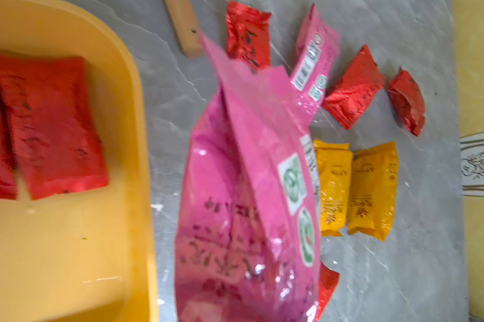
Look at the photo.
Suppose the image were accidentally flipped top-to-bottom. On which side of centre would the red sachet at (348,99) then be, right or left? right
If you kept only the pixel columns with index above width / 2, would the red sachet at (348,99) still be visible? yes
